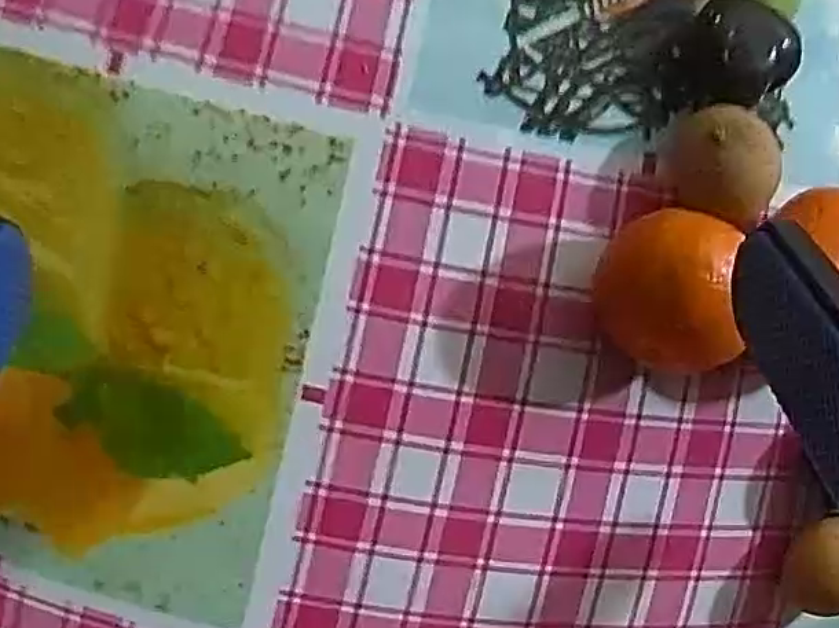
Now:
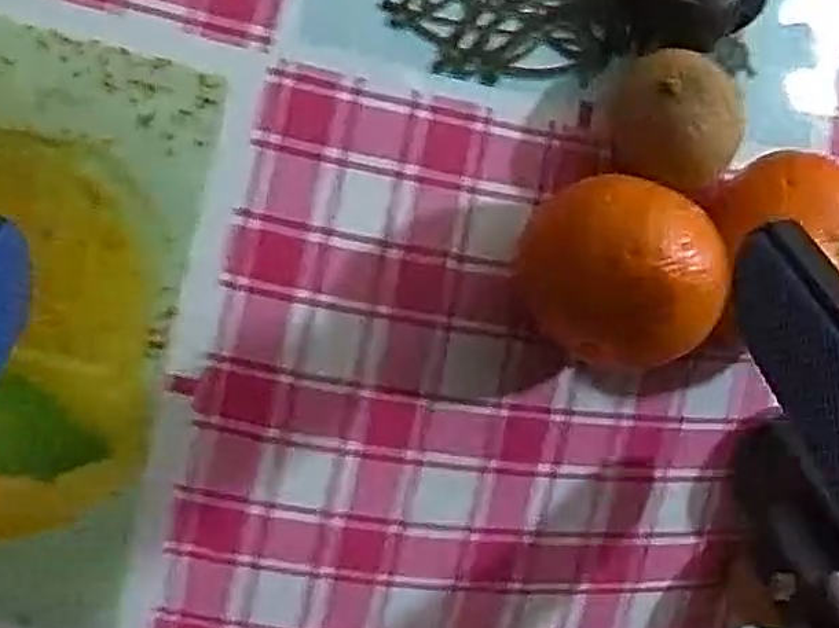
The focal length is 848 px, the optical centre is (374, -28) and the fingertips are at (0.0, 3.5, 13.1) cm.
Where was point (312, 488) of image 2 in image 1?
[421, 483]
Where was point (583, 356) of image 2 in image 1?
[648, 364]
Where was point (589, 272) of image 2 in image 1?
[651, 292]
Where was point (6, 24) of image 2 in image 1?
[163, 96]
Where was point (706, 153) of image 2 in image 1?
[749, 190]
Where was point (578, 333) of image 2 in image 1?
[643, 343]
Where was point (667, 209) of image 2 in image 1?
[714, 235]
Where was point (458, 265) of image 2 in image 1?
[545, 292]
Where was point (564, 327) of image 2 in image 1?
[632, 340]
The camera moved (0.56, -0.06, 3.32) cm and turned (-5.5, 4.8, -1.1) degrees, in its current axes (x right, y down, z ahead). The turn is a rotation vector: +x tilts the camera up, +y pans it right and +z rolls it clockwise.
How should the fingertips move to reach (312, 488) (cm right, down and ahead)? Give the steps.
Match in image 1: (421, 483)
Lens distortion: large, but it mostly cancels out here
With the camera's turn undone = (421, 483) rotated by (5.5, -4.8, 1.1) degrees = (341, 378)
Disparity in y = 378 - 488 = -110 px
Pixels from centre = 378 - (-28) = 406 px
Depth = (focal length * move down - pixels from centre * move ahead) / disparity = (848 * (-0.06) - 406 * 3.32) / (-110) = (-50.88 - 1347.92) / (-110) = -1398.8 / (-110) = 12.7 cm
Right of the camera: about -1.1 cm
Down from the camera: about 8.9 cm
From the fingertips = (right, down, depth) - fingertips = (-1.1, 8.9, 12.7) - (0.0, 3.5, 13.1) = (-1.1, 5.4, -0.4) cm
Would the fingertips close on that exact spot? no
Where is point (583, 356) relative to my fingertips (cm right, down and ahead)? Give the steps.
Match in image 1: (648, 364)
Lens distortion: too large to triangulate
Depth: about 13.0 cm
Right of the camera: about 3.5 cm
Down from the camera: about 6.5 cm
From the fingertips = (right, down, depth) - fingertips = (3.5, 6.5, 13.0) - (0.0, 3.5, 13.1) = (3.5, 3.0, -0.1) cm
Would the fingertips close on that exact spot? no
